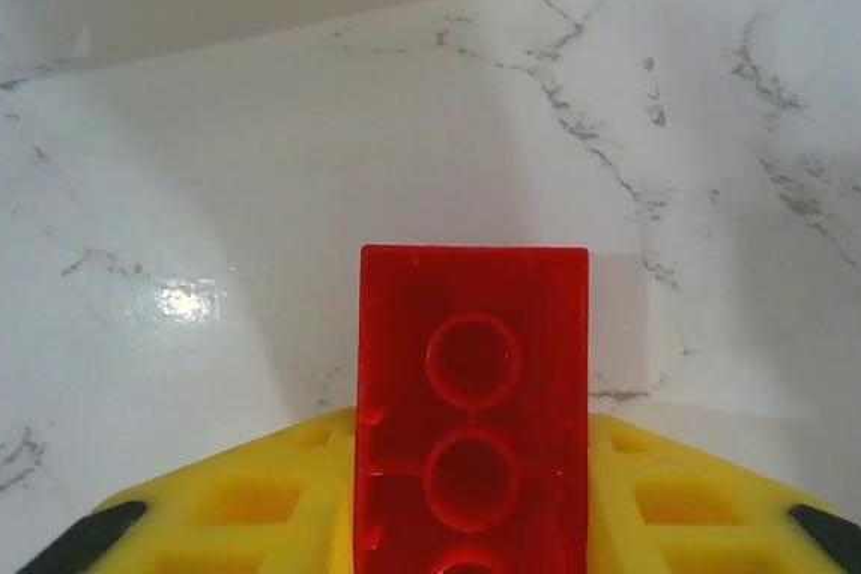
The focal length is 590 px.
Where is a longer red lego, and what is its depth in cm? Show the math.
Position in the image: (472, 472)
Opposite edges: (358, 409), (587, 411)
Size in pixels = √((587 - 358)² + (411 - 409)²) = 229 px
Real size ≈ 3.0 cm
Depth = focal length × real size / size in pixels = 590 × 3.0 / 229 = 7.7 cm
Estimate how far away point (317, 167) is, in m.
0.11
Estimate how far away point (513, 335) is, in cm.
7.7
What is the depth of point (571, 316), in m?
0.08
